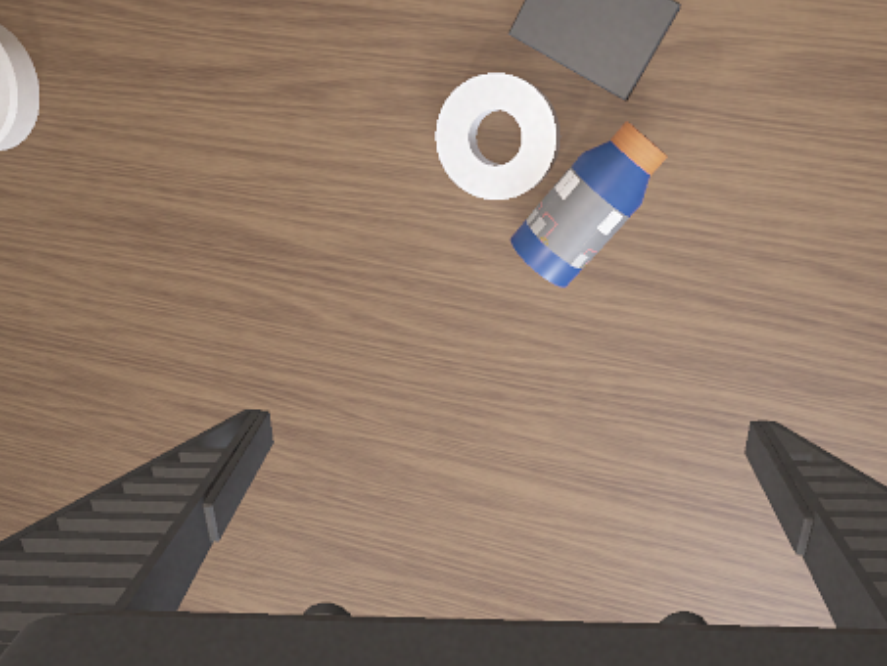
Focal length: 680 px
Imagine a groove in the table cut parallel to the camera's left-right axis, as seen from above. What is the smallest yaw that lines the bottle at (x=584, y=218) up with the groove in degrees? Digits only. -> 52
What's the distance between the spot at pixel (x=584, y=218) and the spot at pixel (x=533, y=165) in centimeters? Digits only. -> 4.8
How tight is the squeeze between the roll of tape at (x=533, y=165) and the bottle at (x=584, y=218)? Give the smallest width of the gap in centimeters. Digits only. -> 0.9
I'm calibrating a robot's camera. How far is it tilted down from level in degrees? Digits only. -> 66
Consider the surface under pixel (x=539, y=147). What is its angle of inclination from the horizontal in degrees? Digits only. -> 0
